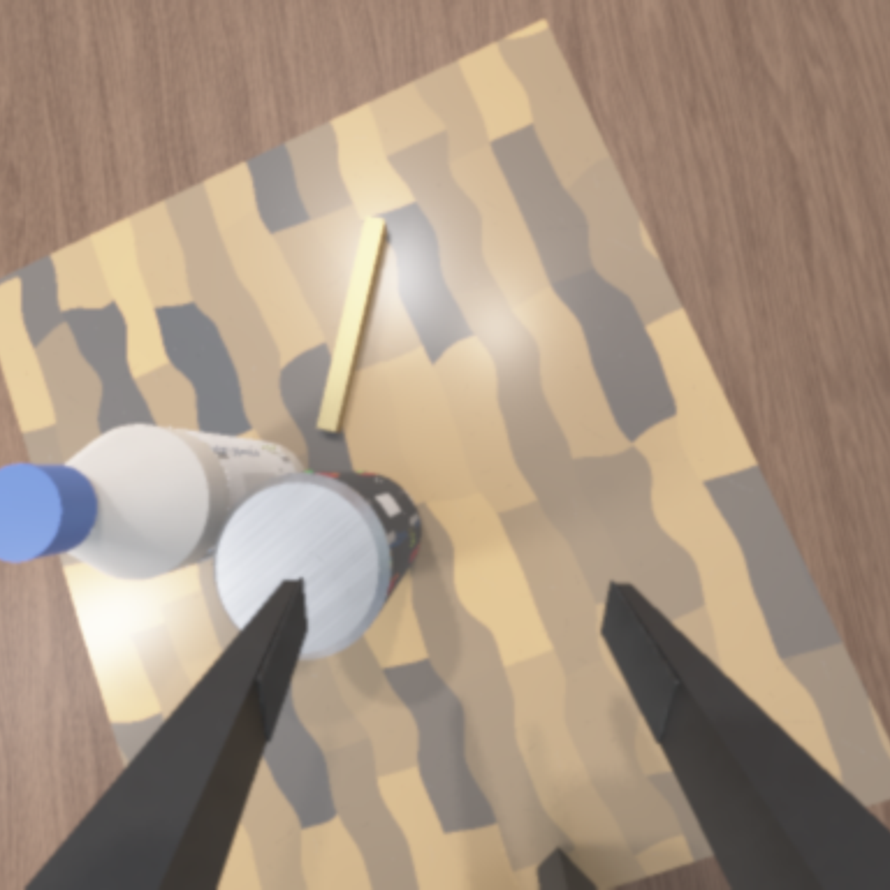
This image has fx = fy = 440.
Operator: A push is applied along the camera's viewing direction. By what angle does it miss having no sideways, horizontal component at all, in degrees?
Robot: 5 degrees
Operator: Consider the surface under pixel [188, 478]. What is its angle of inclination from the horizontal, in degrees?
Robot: 58 degrees
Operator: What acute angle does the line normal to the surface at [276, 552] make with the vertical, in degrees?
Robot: 0 degrees
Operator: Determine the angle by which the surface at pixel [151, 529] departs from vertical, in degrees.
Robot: 32 degrees
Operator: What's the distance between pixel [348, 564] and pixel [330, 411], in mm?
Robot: 130 mm
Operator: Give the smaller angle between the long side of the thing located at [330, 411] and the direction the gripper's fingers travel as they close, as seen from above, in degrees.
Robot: 78 degrees
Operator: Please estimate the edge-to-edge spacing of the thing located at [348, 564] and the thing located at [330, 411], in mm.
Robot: 28 mm
